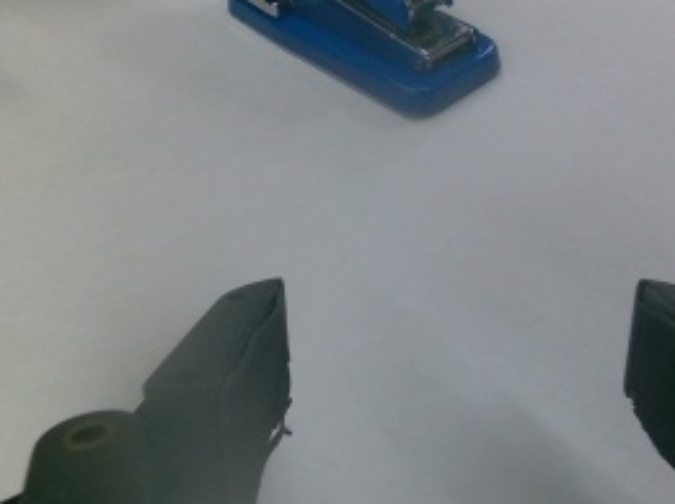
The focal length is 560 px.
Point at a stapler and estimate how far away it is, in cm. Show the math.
Pixel: (360, 19)
Opposite edges: (280, 43), (495, 43)
Span in the image = 495 − 280 = 215 px
Real span ≈ 8.9 cm
Depth = focal length × real span / span in the image = 560 × 8.9 / 215 = 23.2 cm
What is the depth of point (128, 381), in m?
0.150
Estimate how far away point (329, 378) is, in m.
0.148
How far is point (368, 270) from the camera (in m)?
0.168
